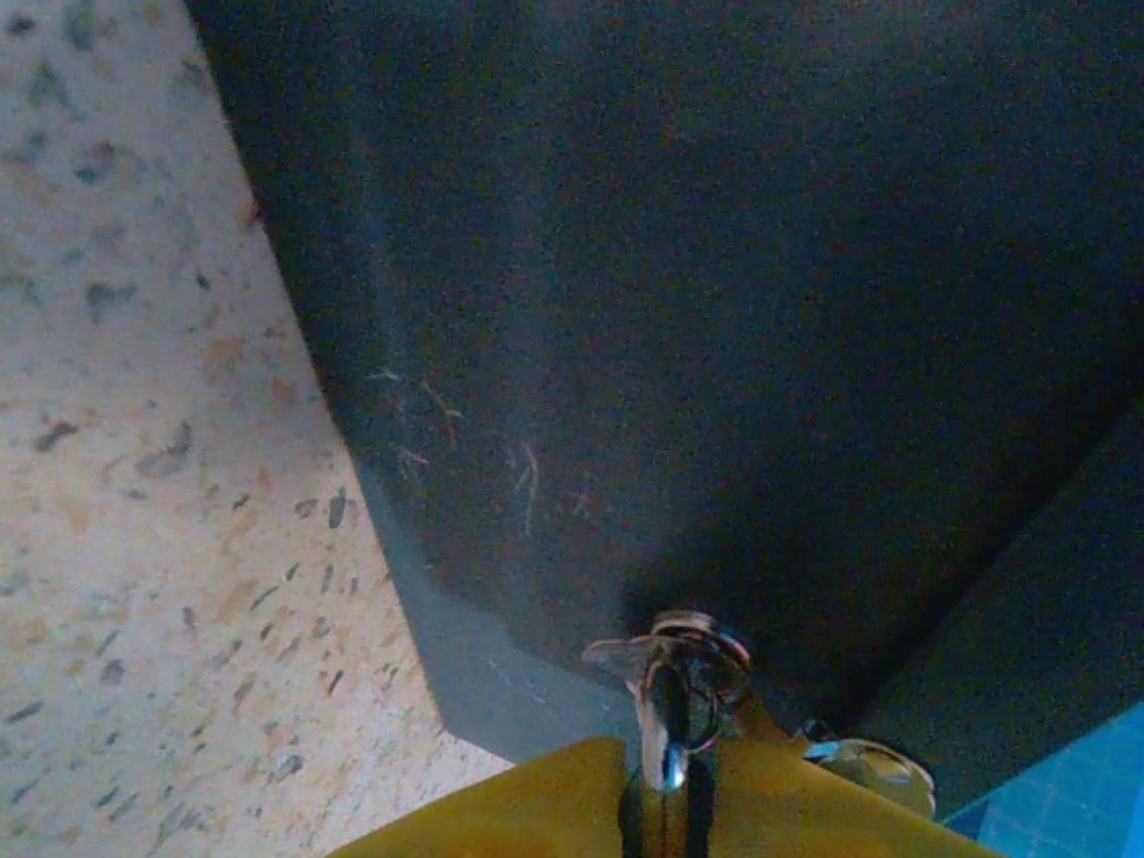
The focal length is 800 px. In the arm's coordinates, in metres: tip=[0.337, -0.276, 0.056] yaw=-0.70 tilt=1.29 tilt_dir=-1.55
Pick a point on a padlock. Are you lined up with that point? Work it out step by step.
Padlock: pixel (670, 687)
Going straight down, the gripper lands at: (334, 629)
Error right in the image ≈ 0.010 m
Error up in the image ≈ 0.018 m (as if seen from straight overhead; perspective puts the point's pixel below the landing spot)
Image right, in the arm's axes = (cos(yaw), sin(yaw)) = (cos(-0.70), sin(-0.70)) = (0.765, -0.644)
Image up, in the arm's axes = (-sin(yaw), cos(yaw)) = (0.644, 0.765)
Move = error right × image right + error up × image up = 0.010 × (0.765, -0.644) + 0.018 × (0.644, 0.765) = (0.019, 0.007) m
Target = tip + move = (0.337, -0.276) + (0.019, 0.007) = (0.356, -0.269) m
Length of the move = √(0.019² + 0.007²) = 0.02025 m
Lined up (within 0.02 m)? 0.02025 ≥ 0.02, so no
